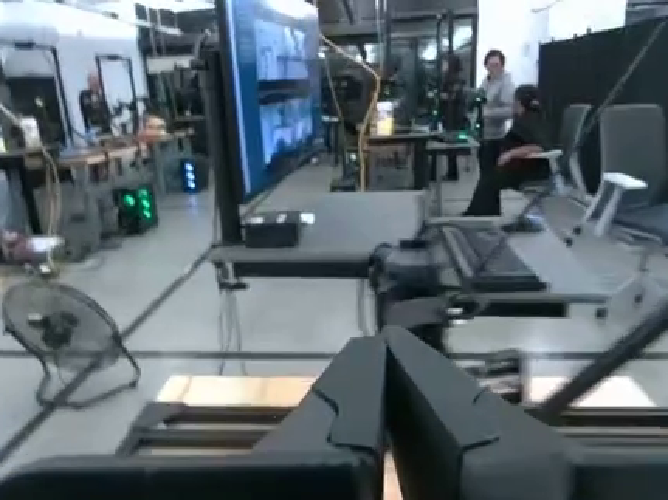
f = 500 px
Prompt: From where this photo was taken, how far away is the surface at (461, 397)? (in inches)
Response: about 2.8 inches

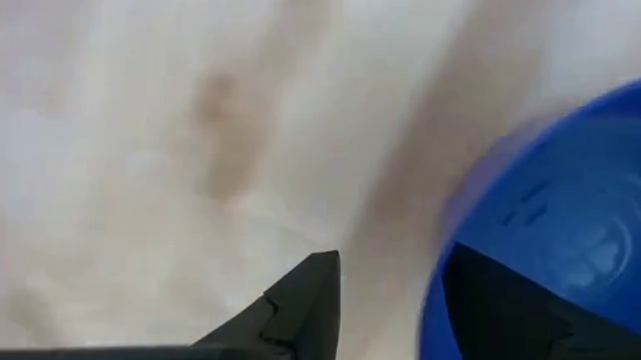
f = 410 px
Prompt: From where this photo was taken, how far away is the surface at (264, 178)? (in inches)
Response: about 6.0 inches

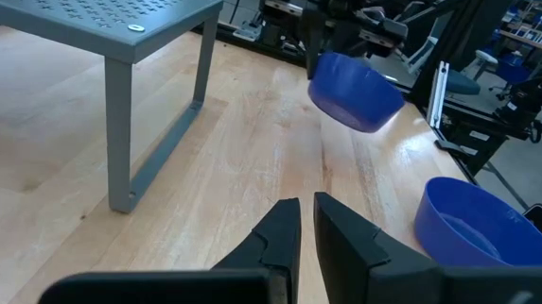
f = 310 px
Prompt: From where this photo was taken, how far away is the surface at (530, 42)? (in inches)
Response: about 143.5 inches

